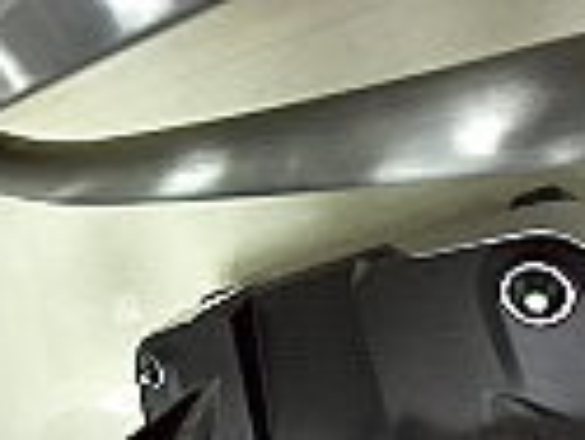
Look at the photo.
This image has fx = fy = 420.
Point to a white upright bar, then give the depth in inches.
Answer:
not visible
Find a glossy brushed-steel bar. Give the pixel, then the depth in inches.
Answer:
[367, 133], 9.5 inches
